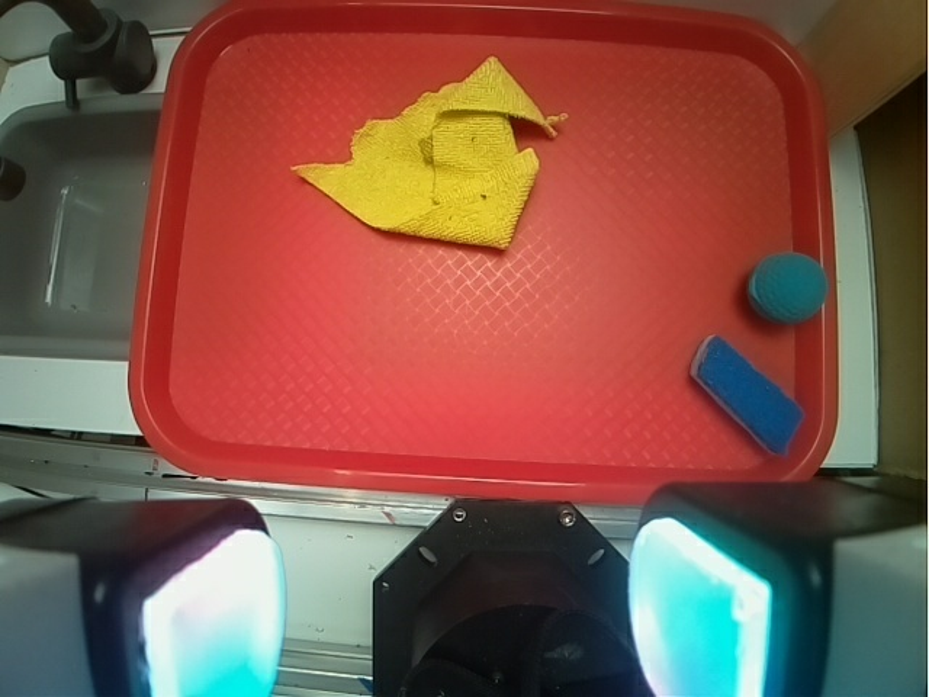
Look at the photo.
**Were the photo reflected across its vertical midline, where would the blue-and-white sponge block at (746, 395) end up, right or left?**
Left

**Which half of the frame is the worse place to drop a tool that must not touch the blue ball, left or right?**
Right

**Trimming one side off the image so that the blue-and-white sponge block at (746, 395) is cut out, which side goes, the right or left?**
Right

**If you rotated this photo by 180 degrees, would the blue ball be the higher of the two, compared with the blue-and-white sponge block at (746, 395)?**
No

